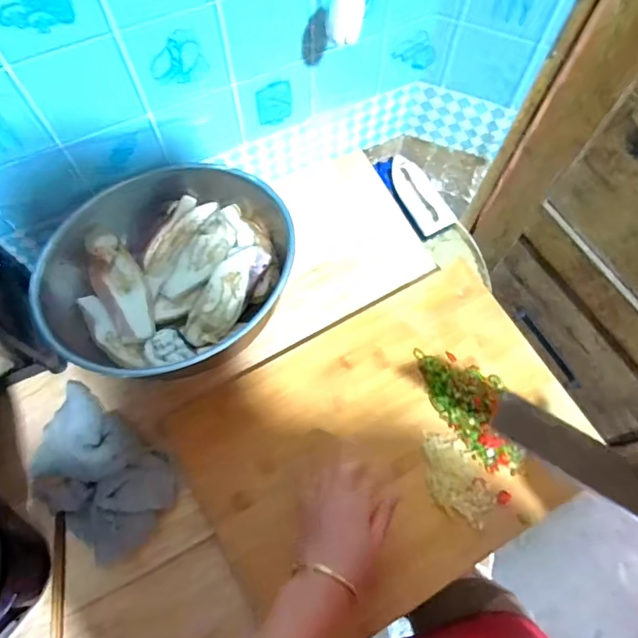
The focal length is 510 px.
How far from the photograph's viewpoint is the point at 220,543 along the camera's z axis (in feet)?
1.904

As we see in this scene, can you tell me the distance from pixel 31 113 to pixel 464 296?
53.9 cm

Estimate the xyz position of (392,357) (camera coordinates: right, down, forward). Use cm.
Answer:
(9.4, 5.0, 65.2)

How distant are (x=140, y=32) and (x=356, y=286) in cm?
39.7

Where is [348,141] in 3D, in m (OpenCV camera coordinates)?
(0.046, -0.274, 0.787)

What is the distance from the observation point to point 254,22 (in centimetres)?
53.6

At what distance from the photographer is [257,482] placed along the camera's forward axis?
1.964ft

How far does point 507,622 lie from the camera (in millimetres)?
696

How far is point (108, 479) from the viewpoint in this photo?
22.67 inches

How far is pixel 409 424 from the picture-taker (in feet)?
2.064

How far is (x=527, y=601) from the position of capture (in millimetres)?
1262

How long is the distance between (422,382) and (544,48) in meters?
0.445

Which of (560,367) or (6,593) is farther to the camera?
(560,367)

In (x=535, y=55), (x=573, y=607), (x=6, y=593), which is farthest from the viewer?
(x=573, y=607)

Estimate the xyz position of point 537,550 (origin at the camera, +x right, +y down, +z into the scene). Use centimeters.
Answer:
(55.7, 59.0, 127.7)

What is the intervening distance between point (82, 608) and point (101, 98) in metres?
0.557

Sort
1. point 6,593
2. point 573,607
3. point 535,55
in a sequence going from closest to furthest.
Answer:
1. point 6,593
2. point 535,55
3. point 573,607

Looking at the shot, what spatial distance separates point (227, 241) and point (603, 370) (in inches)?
31.60

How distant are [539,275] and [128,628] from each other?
0.918m

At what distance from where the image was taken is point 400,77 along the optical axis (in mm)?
722

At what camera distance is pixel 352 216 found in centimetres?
77.8

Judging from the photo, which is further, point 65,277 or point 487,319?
point 487,319

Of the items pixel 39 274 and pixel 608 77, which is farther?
pixel 608 77
